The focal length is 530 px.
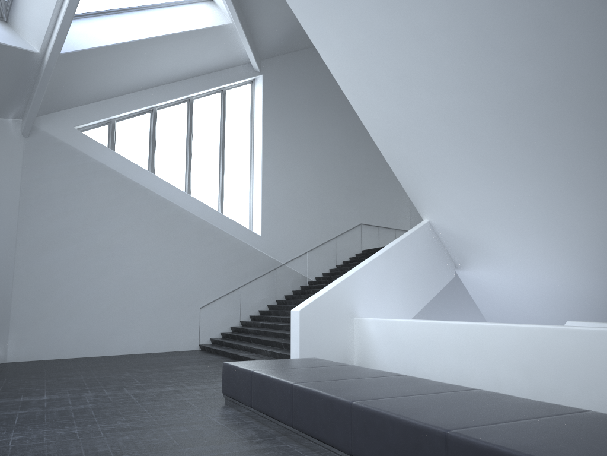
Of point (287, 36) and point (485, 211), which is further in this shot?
point (287, 36)

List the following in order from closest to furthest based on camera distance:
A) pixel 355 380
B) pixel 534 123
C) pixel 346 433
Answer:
pixel 346 433 < pixel 355 380 < pixel 534 123

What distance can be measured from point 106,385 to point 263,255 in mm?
9449

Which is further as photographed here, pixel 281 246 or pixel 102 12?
pixel 281 246

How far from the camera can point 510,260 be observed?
43.4 feet

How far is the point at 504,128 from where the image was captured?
9.37 metres

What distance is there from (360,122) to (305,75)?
3357 millimetres

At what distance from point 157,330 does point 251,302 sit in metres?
3.44

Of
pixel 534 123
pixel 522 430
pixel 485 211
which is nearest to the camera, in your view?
pixel 522 430

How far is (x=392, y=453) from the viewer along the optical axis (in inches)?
152

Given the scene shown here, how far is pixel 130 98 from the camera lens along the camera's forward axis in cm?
1541

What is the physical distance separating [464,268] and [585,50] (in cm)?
949

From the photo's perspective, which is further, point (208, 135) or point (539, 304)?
point (208, 135)

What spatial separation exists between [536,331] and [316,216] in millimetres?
13183

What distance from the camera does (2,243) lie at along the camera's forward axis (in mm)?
12465

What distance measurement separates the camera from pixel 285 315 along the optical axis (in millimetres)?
15851

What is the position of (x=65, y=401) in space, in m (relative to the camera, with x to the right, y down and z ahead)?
(-3.42, 2.48, 7.55)

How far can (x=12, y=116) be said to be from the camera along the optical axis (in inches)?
505

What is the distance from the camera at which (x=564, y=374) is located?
682 centimetres

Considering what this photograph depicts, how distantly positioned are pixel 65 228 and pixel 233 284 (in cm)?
549

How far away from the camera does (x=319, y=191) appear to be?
20.3 metres

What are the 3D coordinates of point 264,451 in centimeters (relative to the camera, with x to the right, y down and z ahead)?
(-37, 211, 496)

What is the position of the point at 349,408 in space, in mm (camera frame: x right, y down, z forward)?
(384, 1505, 4398)
